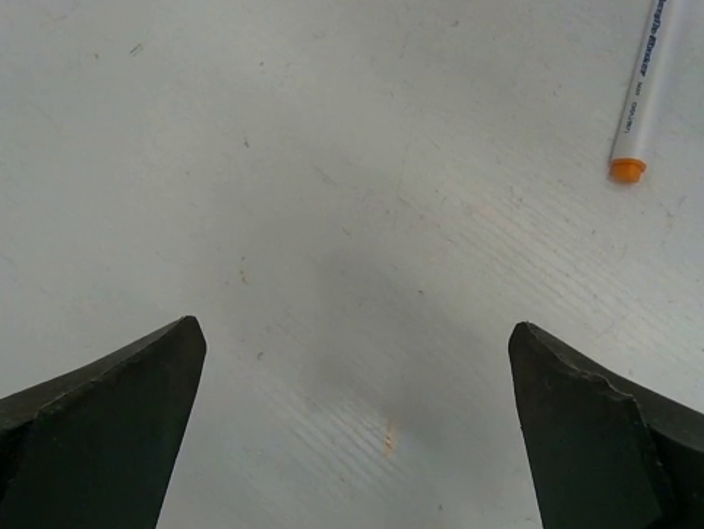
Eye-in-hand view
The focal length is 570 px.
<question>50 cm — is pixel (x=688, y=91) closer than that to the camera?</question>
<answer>Yes</answer>
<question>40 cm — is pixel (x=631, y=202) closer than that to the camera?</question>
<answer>Yes</answer>
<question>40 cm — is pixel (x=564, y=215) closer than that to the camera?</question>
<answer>Yes</answer>
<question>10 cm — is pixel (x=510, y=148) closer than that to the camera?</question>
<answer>No</answer>
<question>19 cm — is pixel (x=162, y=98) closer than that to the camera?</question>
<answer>No</answer>
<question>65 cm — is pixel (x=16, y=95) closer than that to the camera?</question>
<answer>Yes</answer>
